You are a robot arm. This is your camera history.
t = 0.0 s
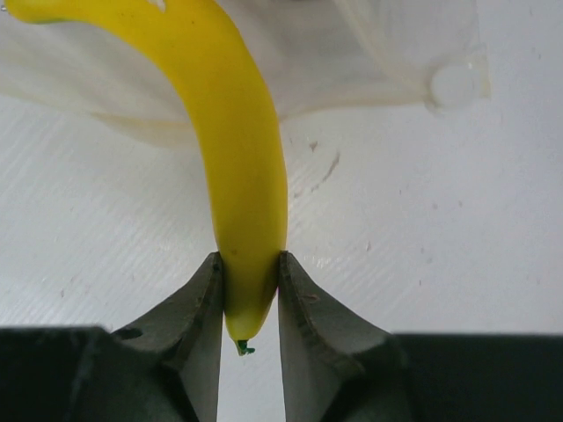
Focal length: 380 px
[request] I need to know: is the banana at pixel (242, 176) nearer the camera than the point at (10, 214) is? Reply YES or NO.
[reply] YES
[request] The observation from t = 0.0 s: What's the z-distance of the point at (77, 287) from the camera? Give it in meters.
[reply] 0.205 meters
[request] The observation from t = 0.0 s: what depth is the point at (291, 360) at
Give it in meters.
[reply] 0.095 meters
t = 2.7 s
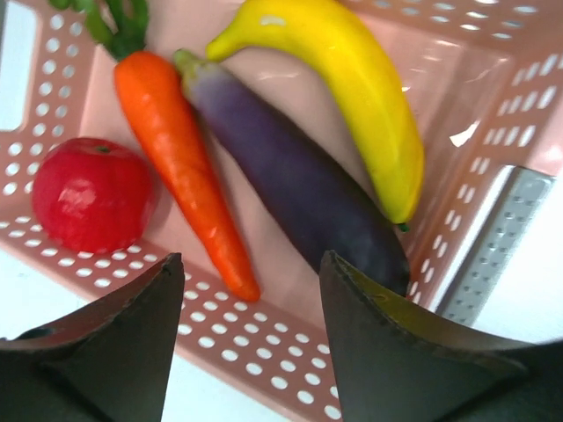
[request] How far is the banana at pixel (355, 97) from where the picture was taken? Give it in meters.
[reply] 0.196 meters
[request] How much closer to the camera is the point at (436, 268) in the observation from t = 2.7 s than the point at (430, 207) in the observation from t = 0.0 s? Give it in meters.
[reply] 0.045 meters
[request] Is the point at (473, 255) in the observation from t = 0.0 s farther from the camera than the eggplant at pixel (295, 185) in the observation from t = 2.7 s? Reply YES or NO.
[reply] YES
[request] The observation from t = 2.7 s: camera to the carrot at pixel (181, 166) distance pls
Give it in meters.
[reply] 0.220 meters
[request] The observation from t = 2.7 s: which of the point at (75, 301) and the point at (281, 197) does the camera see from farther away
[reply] The point at (75, 301)
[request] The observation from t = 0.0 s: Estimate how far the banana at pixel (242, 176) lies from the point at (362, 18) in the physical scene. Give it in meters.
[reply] 0.133 meters
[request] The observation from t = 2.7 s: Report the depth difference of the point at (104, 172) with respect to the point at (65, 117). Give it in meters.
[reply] -0.054 meters
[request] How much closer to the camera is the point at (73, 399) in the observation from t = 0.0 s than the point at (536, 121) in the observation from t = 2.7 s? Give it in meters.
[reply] 0.120 meters
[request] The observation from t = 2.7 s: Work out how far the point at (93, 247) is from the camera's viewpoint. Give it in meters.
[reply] 0.233 meters
